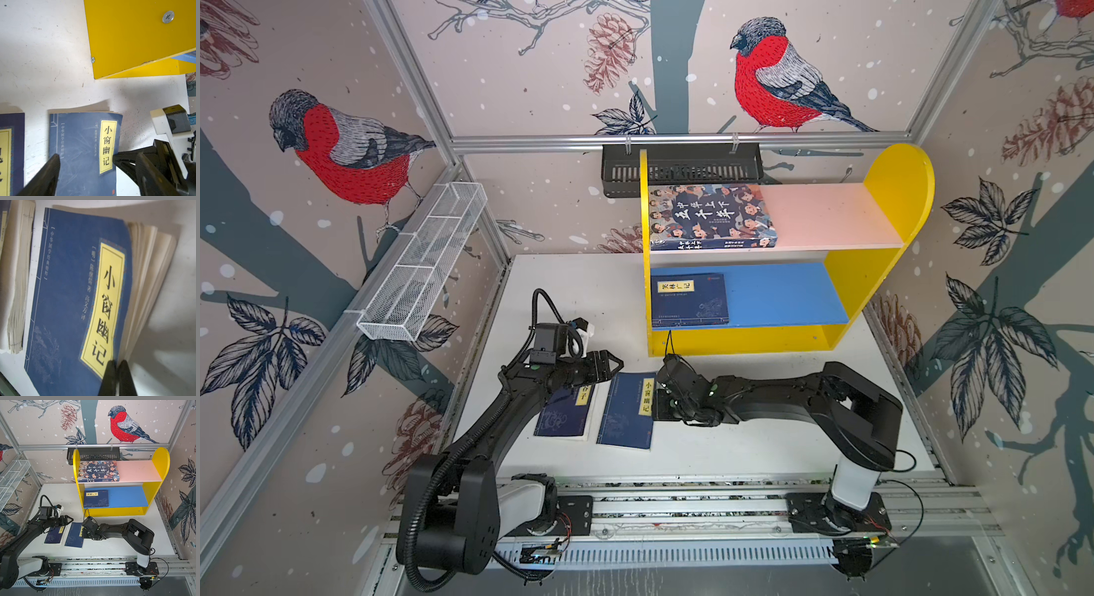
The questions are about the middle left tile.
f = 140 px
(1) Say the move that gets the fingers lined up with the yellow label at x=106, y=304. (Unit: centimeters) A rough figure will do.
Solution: left by 1, up by 4
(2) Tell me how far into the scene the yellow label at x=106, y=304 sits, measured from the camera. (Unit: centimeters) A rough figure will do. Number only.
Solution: 10
